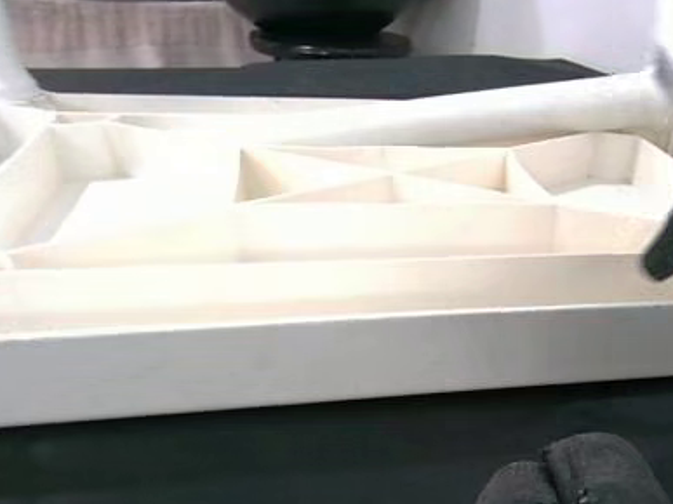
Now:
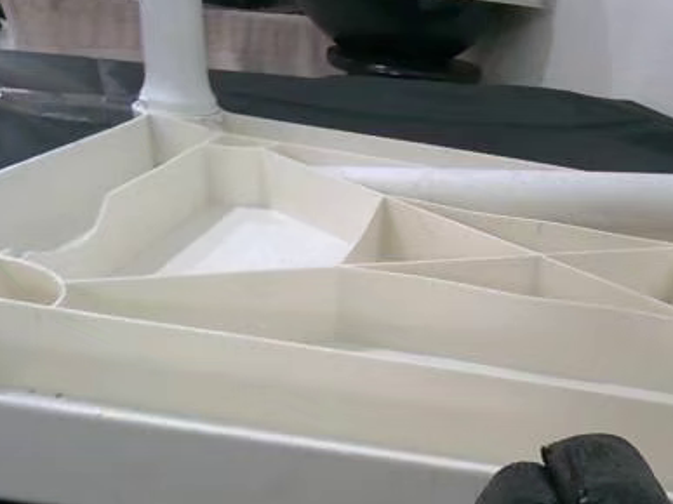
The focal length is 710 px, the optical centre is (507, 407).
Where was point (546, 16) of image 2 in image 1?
out of view
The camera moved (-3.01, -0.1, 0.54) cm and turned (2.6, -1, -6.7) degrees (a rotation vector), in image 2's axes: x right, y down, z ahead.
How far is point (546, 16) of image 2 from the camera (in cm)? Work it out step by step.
In image 1: out of view, so can't triangulate
Estimated depth ≈ 108.5 cm
